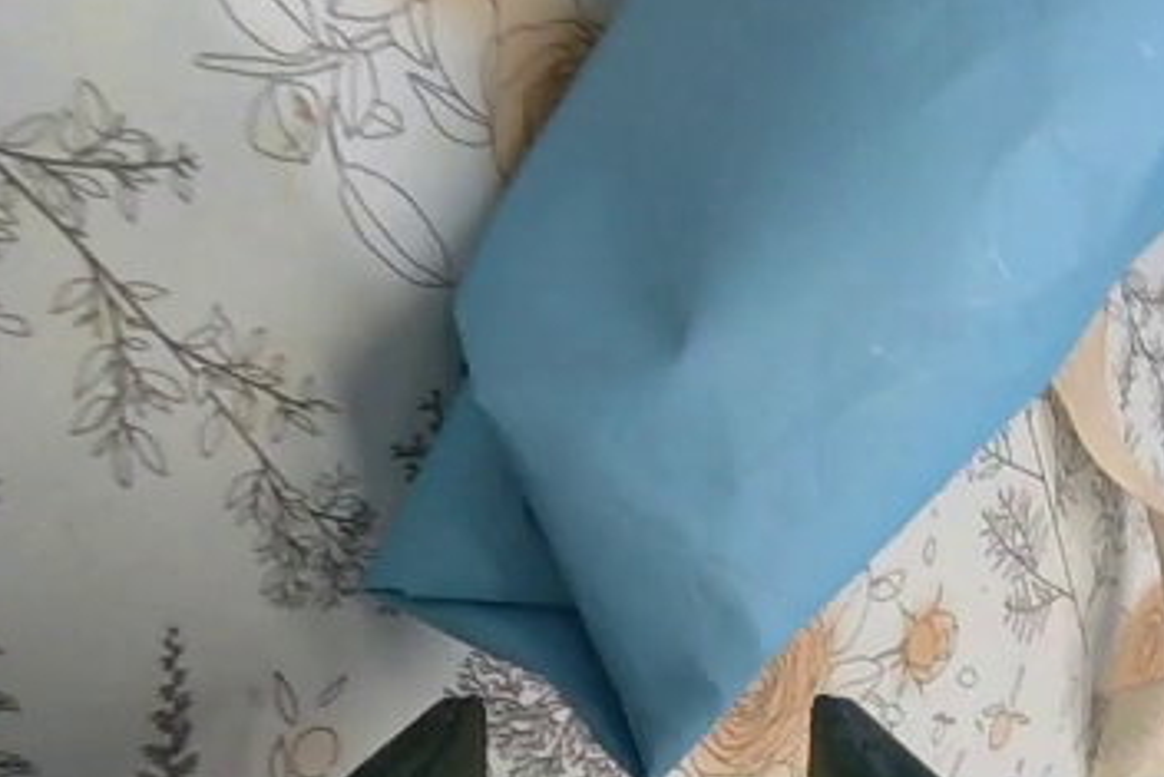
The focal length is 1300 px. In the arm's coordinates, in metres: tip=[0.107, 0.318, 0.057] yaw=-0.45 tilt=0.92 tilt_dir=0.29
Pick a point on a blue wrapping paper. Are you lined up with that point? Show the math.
Blue wrapping paper: at (967, 11)
Where the gripper would land, going straight down: (554, 690)
Offset right in the image ≈ 0.045 m
Offset up in the image ≈ 0.079 m
Image right, in the arm's axes = (cos(yaw), sin(yaw)) = (cos(-0.45), sin(-0.45)) = (0.900, -0.435)
Image up, in the arm's axes = (-sin(yaw), cos(yaw)) = (0.435, 0.900)
Move = offset right × image right + offset up × image up = 0.045 × (0.900, -0.435) + 0.079 × (0.435, 0.900) = (0.075, 0.052) m
Goal = tip + move = (0.107, 0.318) + (0.075, 0.052) = (0.182, 0.370) m
Distance to move = √(0.075² + 0.052²) = 0.091 m
Lined up (within 0.02 m)? 0.091 ≥ 0.02, so no
